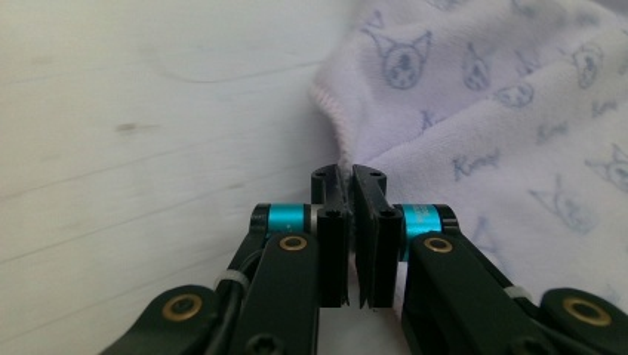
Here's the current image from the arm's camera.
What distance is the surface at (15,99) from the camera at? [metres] 0.130 m
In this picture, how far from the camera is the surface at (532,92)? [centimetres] 17.1 cm
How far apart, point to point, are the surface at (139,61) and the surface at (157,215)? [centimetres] 8.4 cm
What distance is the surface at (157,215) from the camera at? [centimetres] 11.2 cm
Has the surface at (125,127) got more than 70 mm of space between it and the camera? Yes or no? Yes
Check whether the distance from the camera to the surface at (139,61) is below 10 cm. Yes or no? No
